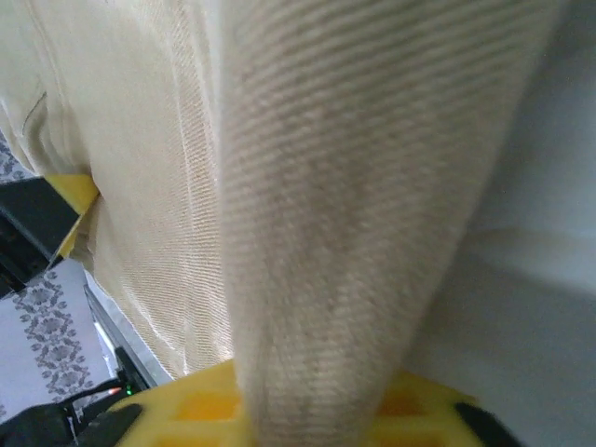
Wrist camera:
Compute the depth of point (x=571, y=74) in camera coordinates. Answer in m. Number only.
0.053
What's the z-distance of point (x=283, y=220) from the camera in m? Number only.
0.057
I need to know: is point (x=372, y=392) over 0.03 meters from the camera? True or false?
true
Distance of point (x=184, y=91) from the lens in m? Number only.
0.116
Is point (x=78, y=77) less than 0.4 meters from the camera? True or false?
true
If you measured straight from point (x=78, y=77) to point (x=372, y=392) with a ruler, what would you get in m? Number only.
0.231
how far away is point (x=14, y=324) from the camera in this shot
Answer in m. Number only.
0.606
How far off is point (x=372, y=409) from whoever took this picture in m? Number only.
0.062
